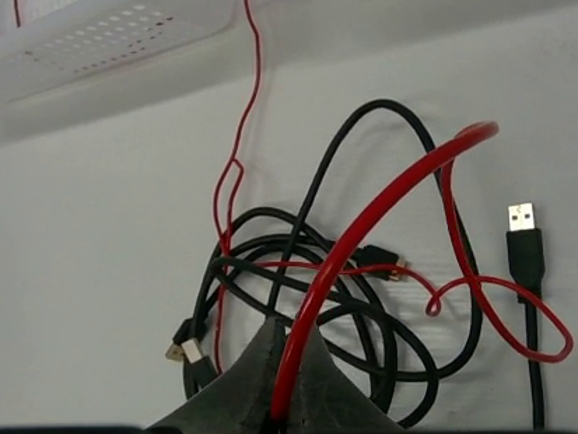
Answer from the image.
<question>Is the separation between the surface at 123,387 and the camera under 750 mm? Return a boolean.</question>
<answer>True</answer>
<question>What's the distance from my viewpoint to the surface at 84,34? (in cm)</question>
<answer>About 35.8 cm</answer>
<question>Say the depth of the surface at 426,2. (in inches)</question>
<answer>About 12.6 in</answer>
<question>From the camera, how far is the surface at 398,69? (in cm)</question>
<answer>About 32.2 cm</answer>
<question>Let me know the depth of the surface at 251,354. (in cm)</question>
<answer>About 11.1 cm</answer>
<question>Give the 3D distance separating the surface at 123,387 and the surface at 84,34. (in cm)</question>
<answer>About 23.8 cm</answer>
